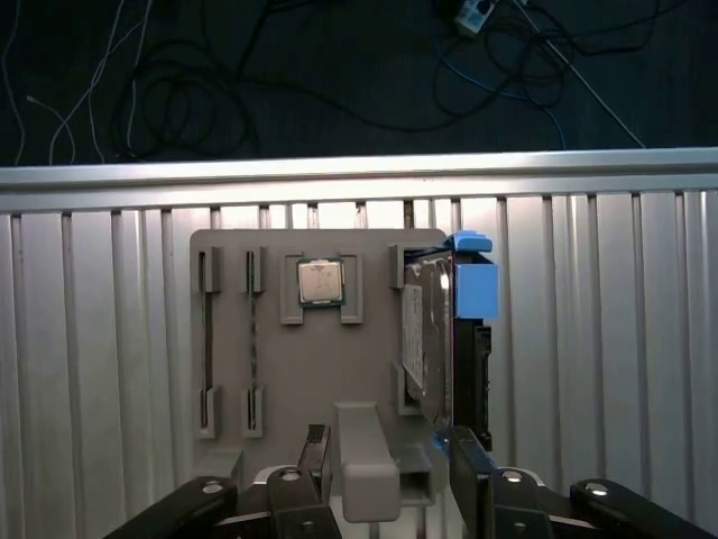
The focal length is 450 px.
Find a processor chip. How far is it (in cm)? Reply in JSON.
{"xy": [322, 274], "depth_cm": 34.8}
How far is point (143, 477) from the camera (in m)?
0.359
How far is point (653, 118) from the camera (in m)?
1.239
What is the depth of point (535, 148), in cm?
122.2
